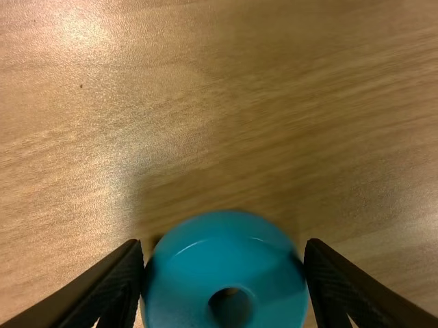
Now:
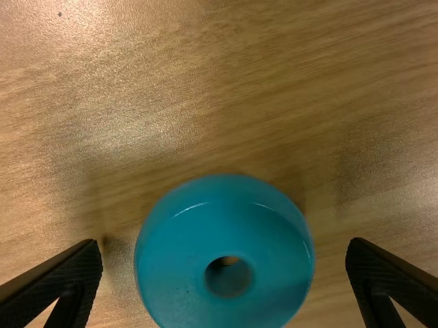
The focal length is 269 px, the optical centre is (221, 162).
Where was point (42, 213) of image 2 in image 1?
[55, 256]
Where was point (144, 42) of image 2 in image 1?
[152, 108]
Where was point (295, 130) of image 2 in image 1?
[284, 180]
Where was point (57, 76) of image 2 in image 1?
[76, 136]
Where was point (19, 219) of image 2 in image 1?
[34, 261]
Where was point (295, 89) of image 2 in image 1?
[284, 145]
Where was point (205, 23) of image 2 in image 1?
[205, 92]
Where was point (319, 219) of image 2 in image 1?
hidden
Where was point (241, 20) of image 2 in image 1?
[235, 88]
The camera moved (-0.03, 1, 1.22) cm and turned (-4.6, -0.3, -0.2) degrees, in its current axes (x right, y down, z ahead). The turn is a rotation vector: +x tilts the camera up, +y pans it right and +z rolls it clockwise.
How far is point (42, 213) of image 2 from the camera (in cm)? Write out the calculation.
Same point in image 1: (55, 256)
Lens distortion: small
Without the rotation = (55, 256) rotated by (4.6, 0.3, 0.2) degrees = (61, 232)
Shift in x = 61 - 42 = 19 px
Pixels from centre = 61 - 221 = -160 px
Depth = (focal length * move right - pixels from centre * move ahead) / shift = (269 * (-0.03) - (-160) * 1.22) / 19 = (-8.07 - (-195.2)) / 19 = 187.13 / 19 = 9.8 cm
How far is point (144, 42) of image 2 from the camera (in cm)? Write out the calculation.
Same point in image 1: (152, 108)
Lens distortion: small
Without the rotation = (152, 108) rotated by (4.6, 0.3, 0.2) degrees = (152, 85)
Shift in y = 85 - 42 = 43 px
Pixels from centre = 85 - 162 = -77 px
Depth = (focal length * move down - pixels from centre * move ahead) / shift = (269 * 1 - (-77) * 1.22) / 43 = (269 - (-93.94)) / 43 = 362.94 / 43 = 8.4 cm
